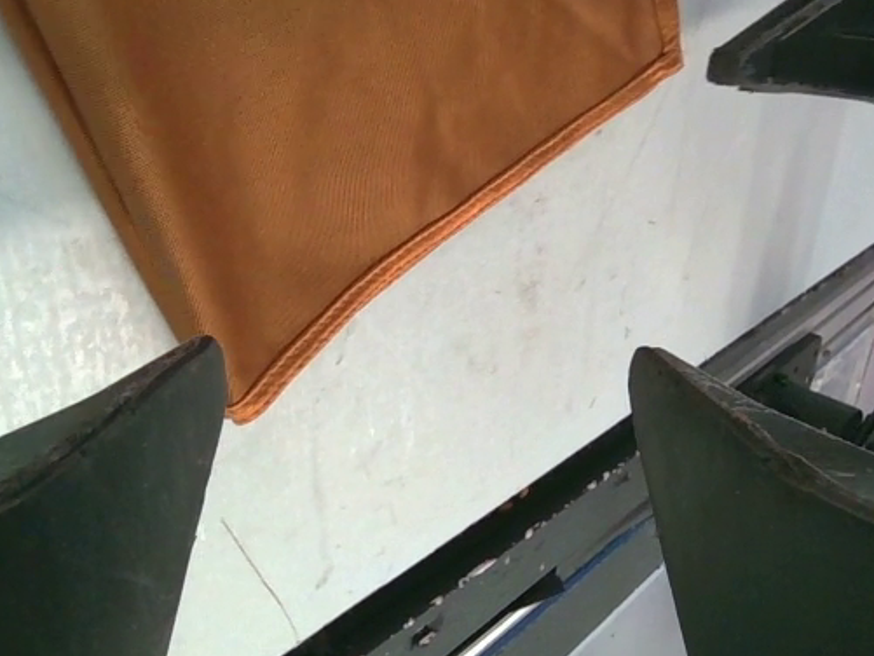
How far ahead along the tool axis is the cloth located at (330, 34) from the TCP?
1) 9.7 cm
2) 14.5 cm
1
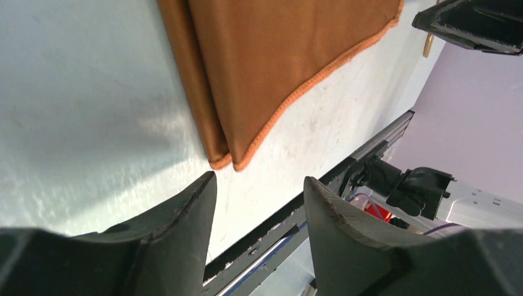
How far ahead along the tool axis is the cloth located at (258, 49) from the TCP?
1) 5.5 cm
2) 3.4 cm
1
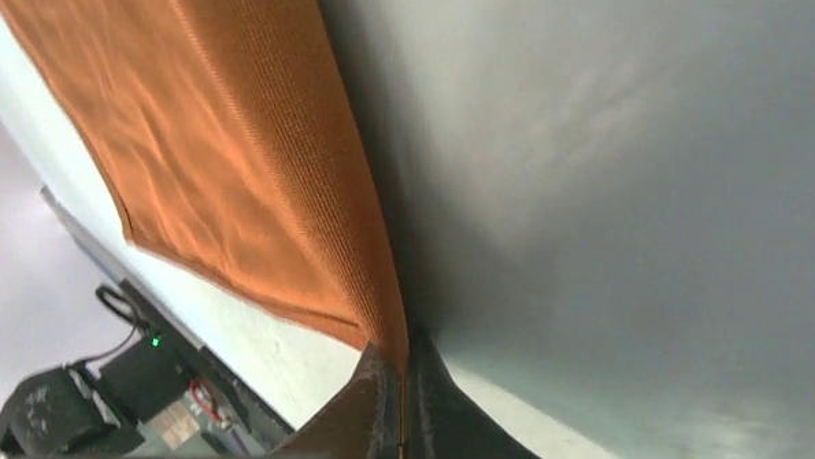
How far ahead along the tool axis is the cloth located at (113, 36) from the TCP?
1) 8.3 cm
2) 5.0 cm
1
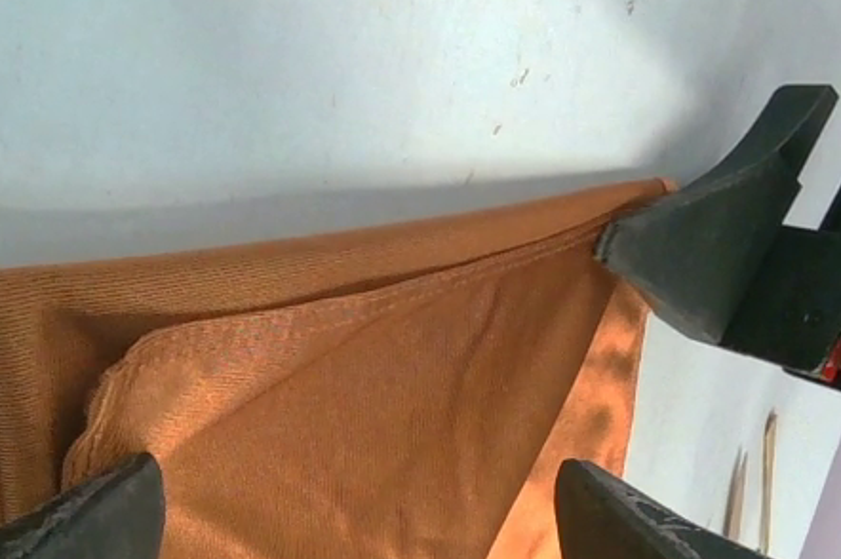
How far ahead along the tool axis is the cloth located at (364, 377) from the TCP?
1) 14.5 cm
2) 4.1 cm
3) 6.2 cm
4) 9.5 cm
2
